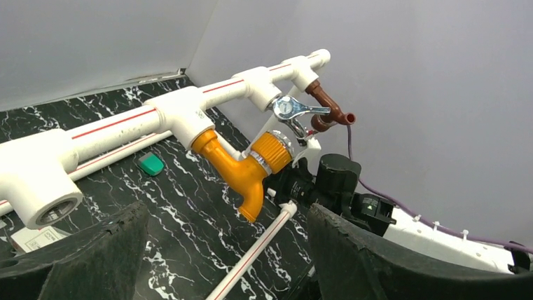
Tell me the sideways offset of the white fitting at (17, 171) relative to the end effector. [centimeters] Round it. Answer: 13 left
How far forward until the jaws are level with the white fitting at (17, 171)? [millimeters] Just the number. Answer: 35
